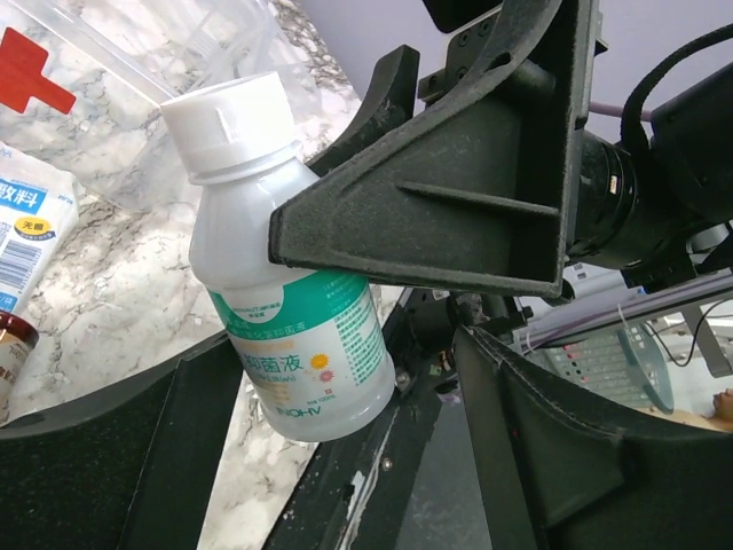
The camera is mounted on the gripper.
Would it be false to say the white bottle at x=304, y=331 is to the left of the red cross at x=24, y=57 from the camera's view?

yes

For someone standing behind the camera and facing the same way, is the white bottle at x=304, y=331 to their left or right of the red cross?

right

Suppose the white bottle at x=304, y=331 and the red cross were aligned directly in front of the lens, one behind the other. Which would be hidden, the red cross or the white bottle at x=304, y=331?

the red cross

